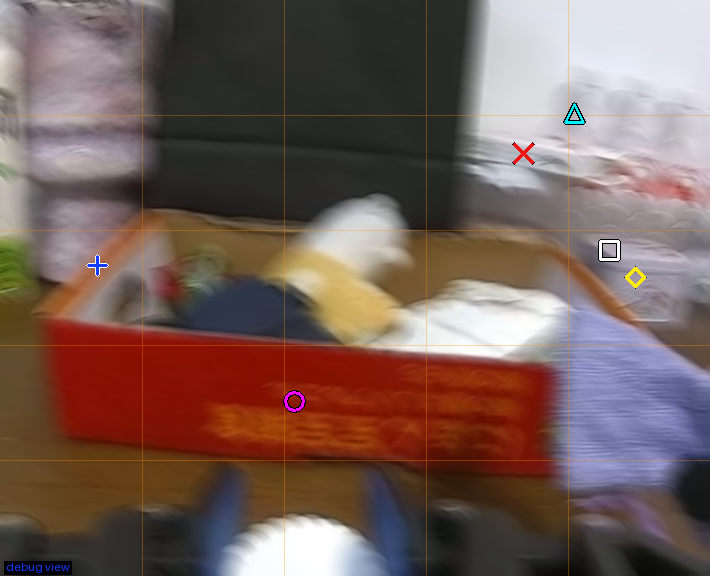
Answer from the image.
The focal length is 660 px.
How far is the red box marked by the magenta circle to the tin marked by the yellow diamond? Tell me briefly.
Approximately 38.8 centimetres.
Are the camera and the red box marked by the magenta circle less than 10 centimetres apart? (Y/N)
N
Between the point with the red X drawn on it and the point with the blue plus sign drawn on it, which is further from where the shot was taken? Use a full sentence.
The point with the red X drawn on it is the more distant one.
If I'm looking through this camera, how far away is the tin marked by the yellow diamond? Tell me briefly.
Maybe 56.4 centimetres.
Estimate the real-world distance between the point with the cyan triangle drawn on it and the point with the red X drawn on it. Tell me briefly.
It's about 13.9 centimetres.
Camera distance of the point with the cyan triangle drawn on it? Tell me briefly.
Somewhere near 63.0 centimetres.
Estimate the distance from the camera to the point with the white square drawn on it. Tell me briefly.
About 57.6 centimetres from the camera.
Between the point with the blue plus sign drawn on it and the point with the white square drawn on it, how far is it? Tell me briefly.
The distance is about 44.0 centimetres.
